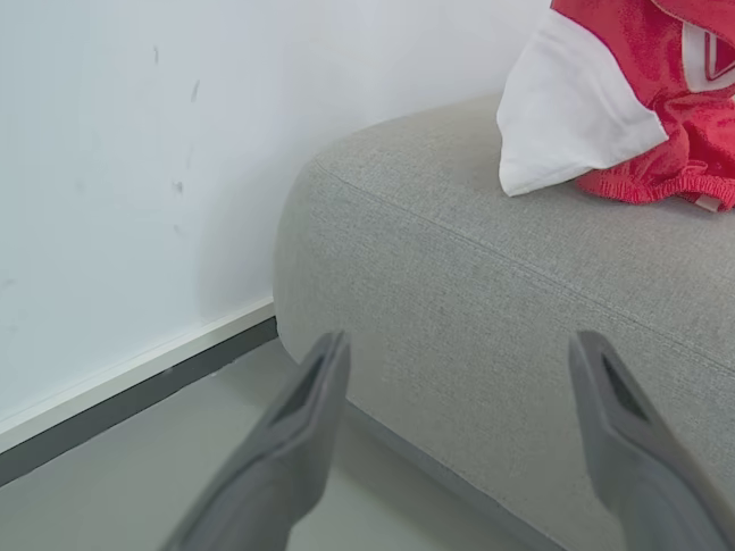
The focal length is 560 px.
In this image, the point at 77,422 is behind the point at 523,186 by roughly 8.1 in.
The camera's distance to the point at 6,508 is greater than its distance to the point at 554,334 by 7.3 in.
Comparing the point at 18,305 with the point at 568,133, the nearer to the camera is the point at 568,133.
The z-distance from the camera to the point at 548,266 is 16.2 in.
